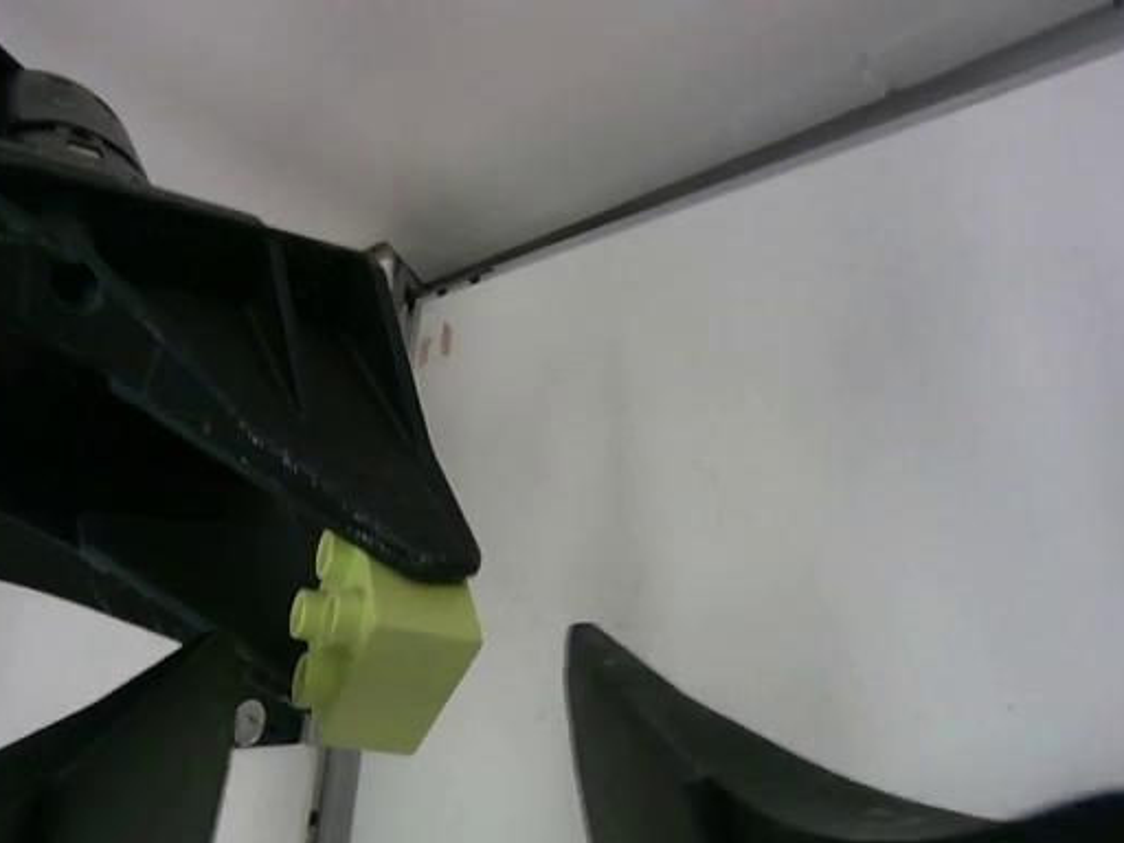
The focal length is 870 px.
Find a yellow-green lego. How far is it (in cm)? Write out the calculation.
Pixel: (396, 642)
Endpoints: (290, 624), (456, 688)
Size in the image = √((456 - 290)² + (688 - 624)²) = 178 px
Real size ≈ 3.0 cm
Depth = focal length × real size / size in the image = 870 × 3.0 / 178 = 14.7 cm
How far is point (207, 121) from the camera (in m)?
0.617
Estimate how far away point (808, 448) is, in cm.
43.8
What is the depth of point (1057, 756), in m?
0.327
